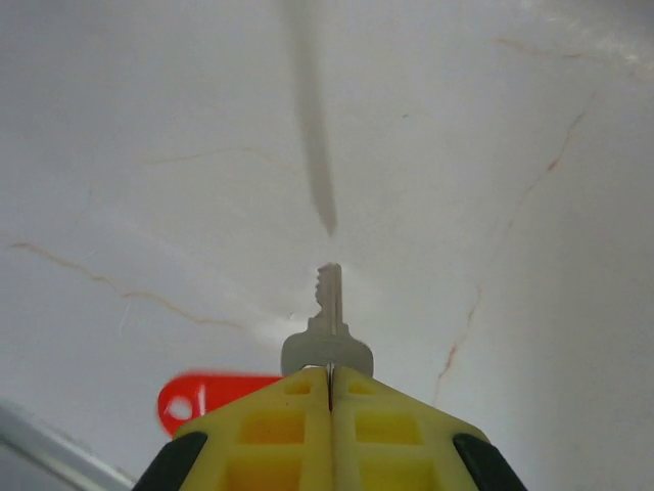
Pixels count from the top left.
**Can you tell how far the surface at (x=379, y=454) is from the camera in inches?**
2 inches

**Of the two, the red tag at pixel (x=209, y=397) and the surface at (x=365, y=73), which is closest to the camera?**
The surface at (x=365, y=73)

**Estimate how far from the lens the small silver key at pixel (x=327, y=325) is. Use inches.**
6 inches

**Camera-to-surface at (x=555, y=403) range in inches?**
6 inches

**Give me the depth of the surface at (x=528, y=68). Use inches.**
5 inches

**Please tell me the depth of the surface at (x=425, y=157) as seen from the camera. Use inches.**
5 inches

